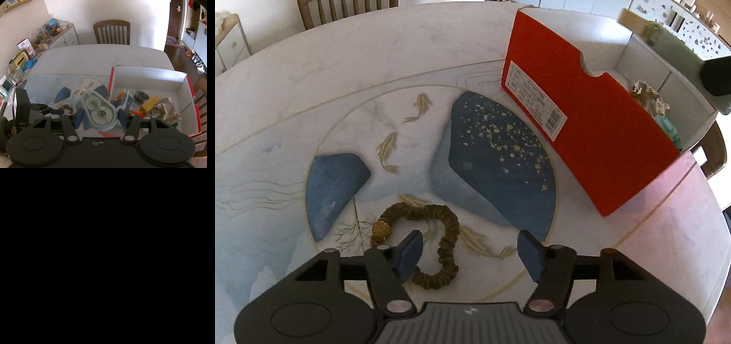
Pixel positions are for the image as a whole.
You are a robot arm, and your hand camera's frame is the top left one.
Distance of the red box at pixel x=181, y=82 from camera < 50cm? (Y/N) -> Y
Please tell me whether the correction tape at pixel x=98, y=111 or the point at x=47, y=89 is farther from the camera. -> the point at x=47, y=89
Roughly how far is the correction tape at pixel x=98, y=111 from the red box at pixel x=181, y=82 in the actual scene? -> 34.5cm
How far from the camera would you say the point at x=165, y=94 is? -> 33.0cm
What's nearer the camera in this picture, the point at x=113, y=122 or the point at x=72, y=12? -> the point at x=113, y=122
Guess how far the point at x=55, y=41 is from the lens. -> 86.4cm
